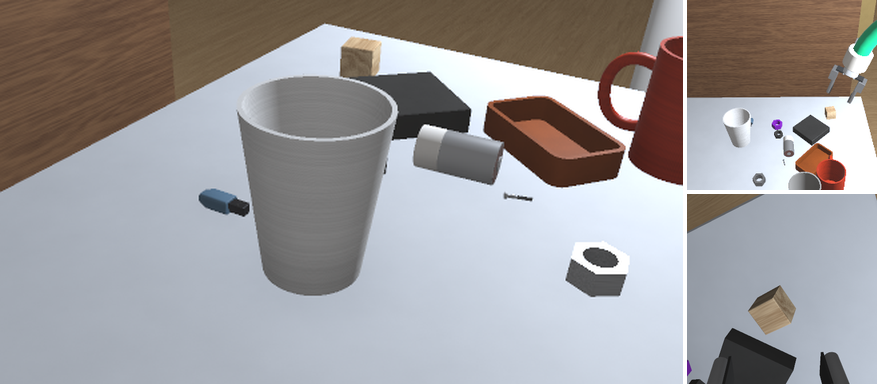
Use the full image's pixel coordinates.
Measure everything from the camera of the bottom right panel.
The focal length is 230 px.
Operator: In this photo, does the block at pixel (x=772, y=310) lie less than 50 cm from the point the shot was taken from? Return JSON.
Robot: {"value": true}
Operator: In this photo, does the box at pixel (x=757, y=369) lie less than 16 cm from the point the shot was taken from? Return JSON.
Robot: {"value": false}
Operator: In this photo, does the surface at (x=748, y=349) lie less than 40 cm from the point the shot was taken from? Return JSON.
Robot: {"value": true}
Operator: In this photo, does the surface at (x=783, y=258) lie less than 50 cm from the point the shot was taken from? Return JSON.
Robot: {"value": true}
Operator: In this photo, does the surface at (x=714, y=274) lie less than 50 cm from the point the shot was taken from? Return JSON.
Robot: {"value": true}
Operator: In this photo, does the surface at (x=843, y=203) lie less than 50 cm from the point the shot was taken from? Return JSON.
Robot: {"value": true}
